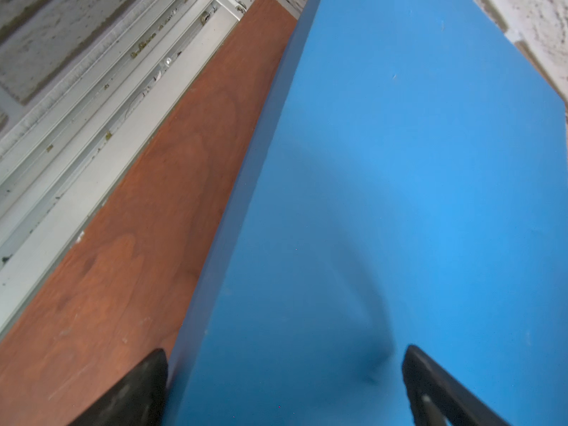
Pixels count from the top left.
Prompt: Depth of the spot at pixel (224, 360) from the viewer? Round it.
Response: Approx. 8 centimeters.

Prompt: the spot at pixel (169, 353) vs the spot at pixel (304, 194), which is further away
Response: The spot at pixel (169, 353).

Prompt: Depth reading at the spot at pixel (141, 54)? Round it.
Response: Approx. 23 centimeters.

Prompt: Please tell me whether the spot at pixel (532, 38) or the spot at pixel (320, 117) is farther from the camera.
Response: The spot at pixel (532, 38).

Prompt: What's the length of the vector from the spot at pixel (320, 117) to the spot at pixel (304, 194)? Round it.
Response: Approx. 4 centimeters.

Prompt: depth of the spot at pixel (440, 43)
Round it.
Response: Approx. 15 centimeters.

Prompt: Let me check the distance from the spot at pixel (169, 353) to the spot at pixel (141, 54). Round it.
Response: Approx. 25 centimeters.

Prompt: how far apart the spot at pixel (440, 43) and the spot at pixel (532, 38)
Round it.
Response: Approx. 17 centimeters.

